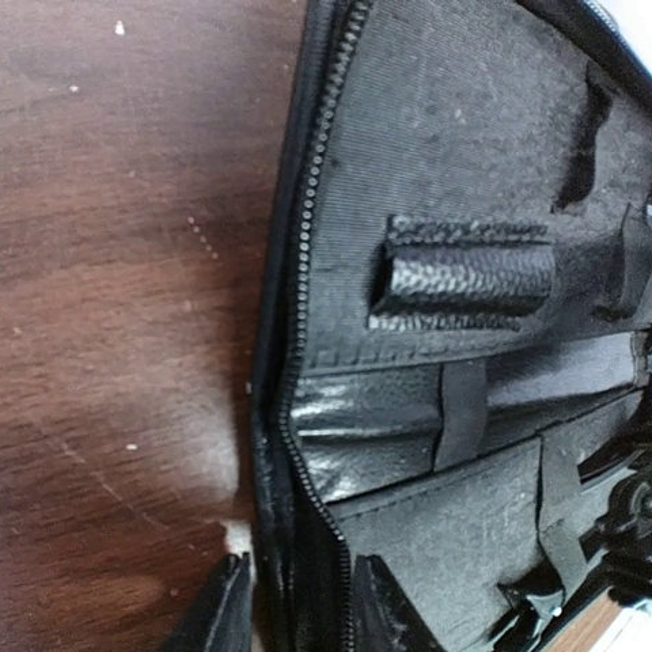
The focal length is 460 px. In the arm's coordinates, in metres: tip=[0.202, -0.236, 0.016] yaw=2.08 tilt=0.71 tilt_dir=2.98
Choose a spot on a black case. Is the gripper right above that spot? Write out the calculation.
Black case: pixel (495, 211)
Spot straight below the gripper: (299, 575)
Error right in the picture ≈ 0.037 m
Error up in the picture ≈ 0.082 m
Picture right, in the arm's axes = (cos(yaw), sin(yaw)) = (cos(2.08), sin(2.08)) = (-0.487, 0.873)
Picture up, in the arm's axes = (-sin(yaw), cos(yaw)) = (-0.873, -0.487)
Move = error right × picture right + error up × picture up = 0.037 × (-0.487, 0.873) + 0.082 × (-0.873, -0.487) = (-0.090, -0.008) m
Target = tip + move = (0.202, -0.236) + (-0.090, -0.008) = (0.112, -0.244) m
Length of the move = √((-0.090)² + (-0.008)²) = 0.090 m
Lined up (within 0.02 m)? 0.090 ≥ 0.02, so no
